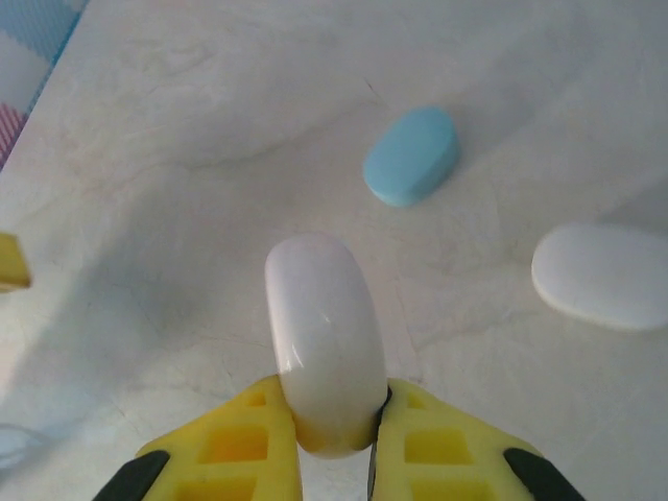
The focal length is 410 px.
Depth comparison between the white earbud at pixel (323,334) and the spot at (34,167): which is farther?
The spot at (34,167)
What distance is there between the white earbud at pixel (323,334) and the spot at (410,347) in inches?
6.5 inches
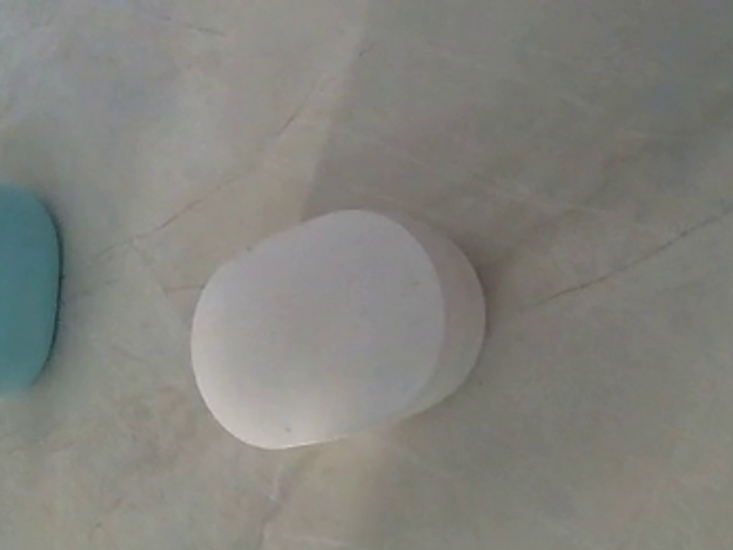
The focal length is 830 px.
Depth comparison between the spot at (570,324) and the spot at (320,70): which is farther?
The spot at (320,70)
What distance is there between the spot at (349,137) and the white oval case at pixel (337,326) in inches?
2.0 inches
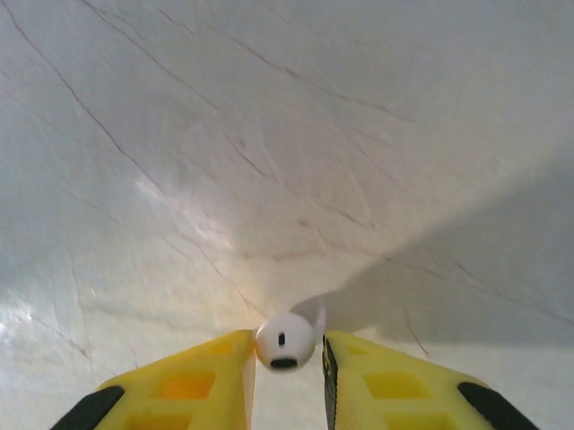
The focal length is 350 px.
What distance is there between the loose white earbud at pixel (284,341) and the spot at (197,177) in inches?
1.9 inches
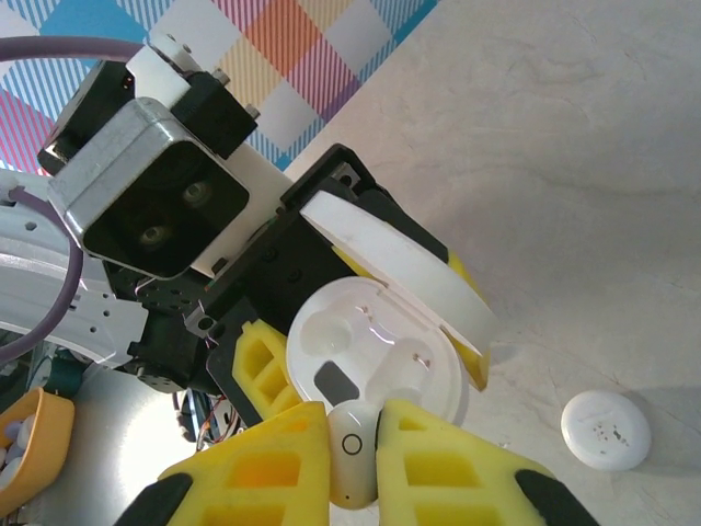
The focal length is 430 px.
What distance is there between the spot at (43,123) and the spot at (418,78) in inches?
20.0 inches
